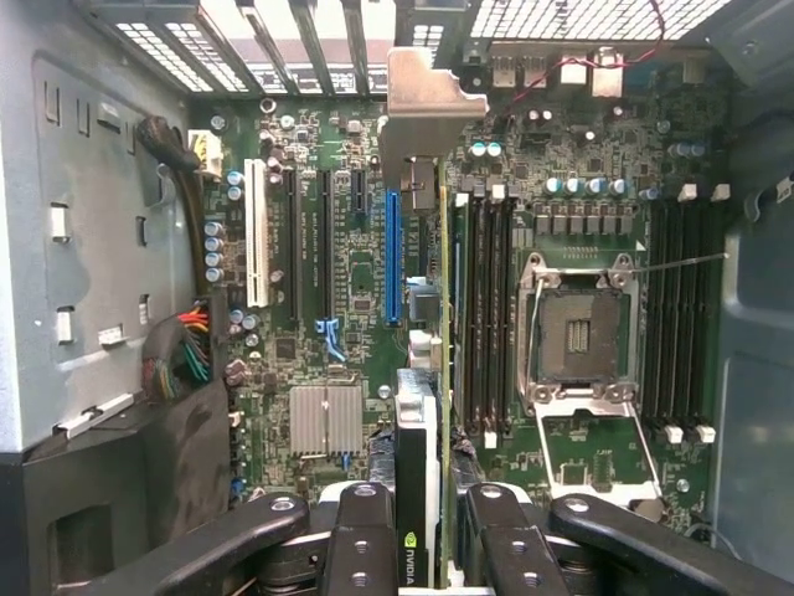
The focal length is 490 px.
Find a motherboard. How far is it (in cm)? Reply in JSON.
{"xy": [568, 183], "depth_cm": 29.4}
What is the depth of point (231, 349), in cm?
30.2
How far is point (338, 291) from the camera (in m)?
0.30
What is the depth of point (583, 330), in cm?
30.6
